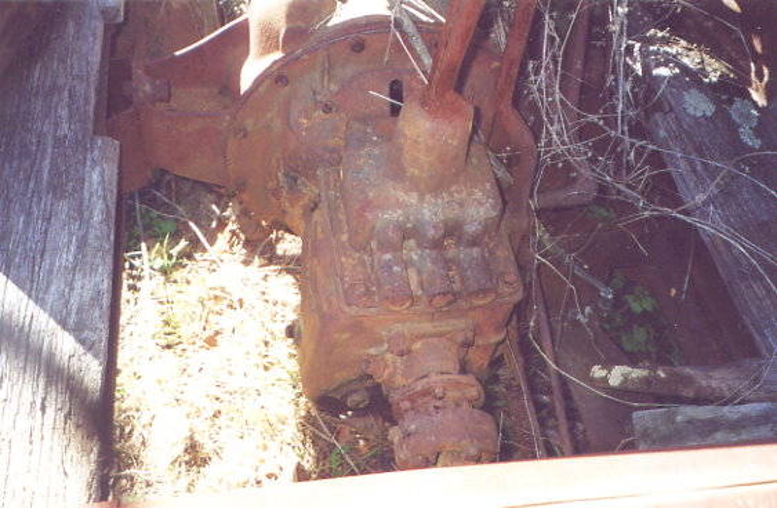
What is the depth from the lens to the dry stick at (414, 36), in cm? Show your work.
Opposite edges: (397, 8), (430, 69)
True size parallel to the image plane ≈ 19.1 cm
Apparent size = √((430 − 397)² + (69 − 8)²) = 69 px
Focal length ≈ 690 px
Depth = focal length × true size ÷ apparent size = 690 × 19.1 ÷ 69 = 191.0 cm
